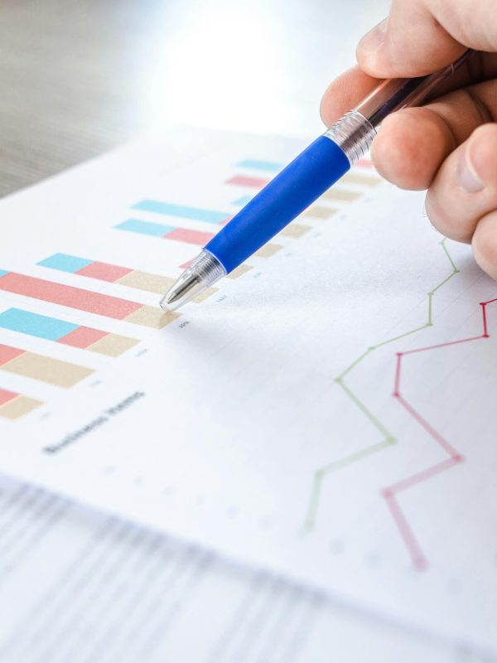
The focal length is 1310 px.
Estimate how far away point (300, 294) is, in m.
0.310
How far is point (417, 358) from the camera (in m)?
0.280
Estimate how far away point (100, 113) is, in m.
0.439
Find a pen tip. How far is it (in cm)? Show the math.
Position in the image: (193, 281)
Edges: (161, 308), (217, 259)
Apparent size = √((217 - 161)² + (308 - 259)²) = 74 px
Actual size ≈ 1.7 cm
Distance from the camera = focal length × actual size / apparent size = 1310 × 1.7 / 74 = 30.1 cm
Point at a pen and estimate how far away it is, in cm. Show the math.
Position in the image: (301, 183)
Edges: (162, 307), (473, 51)
Apparent size = √((473 - 162)² + (307 - 51)²) = 403 px
Actual size ≈ 9.6 cm
Distance from the camera = focal length × actual size / apparent size = 1310 × 9.6 / 403 = 31.2 cm
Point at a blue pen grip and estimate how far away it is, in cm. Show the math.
Position in the image: (280, 202)
Edges: (219, 258), (340, 149)
Apparent size = √((340 - 219)² + (258 - 149)²) = 163 px
Actual size ≈ 3.9 cm
Distance from the camera = focal length × actual size / apparent size = 1310 × 3.9 / 163 = 31.3 cm
